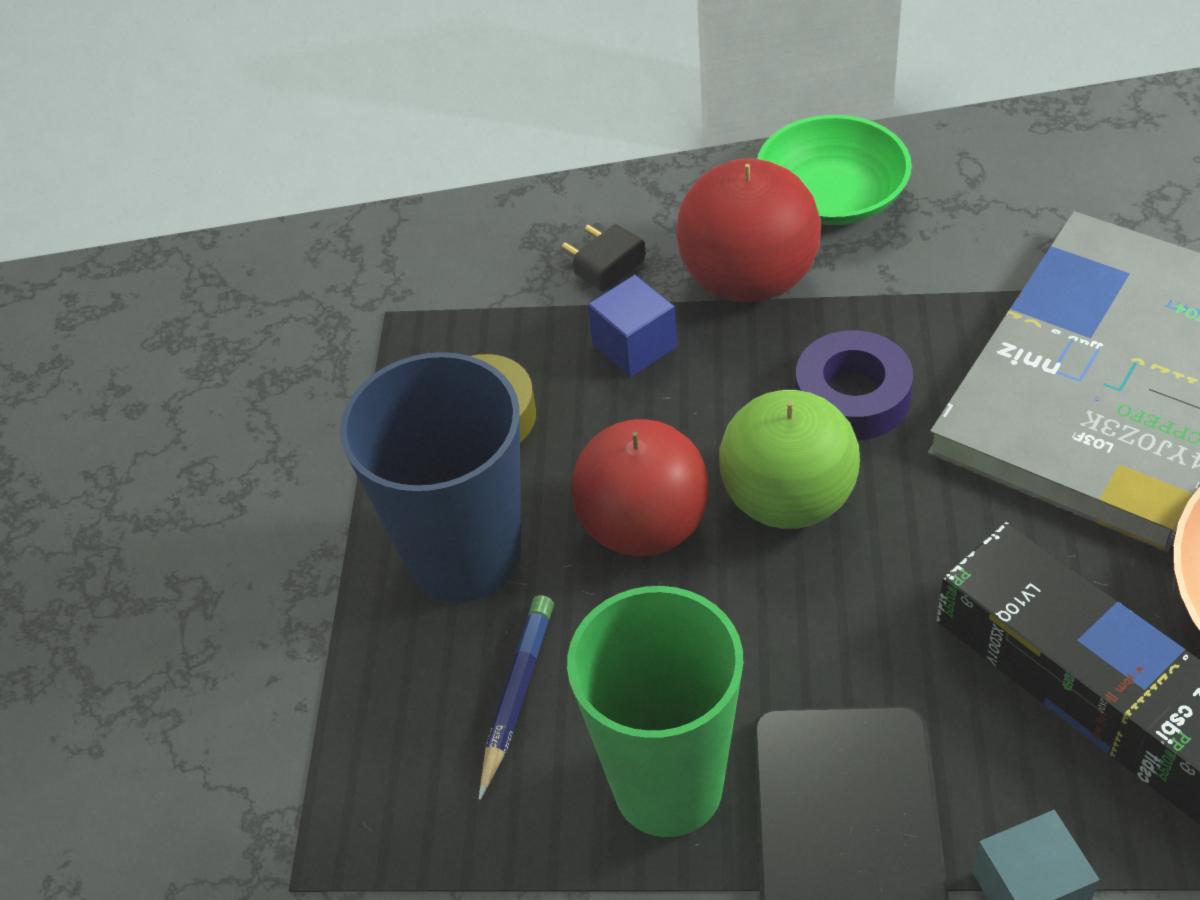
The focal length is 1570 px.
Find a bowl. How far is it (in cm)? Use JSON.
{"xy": [842, 164], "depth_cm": 94.0}
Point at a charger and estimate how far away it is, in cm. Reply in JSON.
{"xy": [607, 256], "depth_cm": 88.8}
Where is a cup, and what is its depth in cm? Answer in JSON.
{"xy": [659, 685], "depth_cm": 67.7}
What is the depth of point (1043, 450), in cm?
77.3
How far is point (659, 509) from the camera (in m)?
0.732
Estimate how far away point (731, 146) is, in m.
0.965
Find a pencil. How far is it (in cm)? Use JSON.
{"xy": [515, 688], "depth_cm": 72.2}
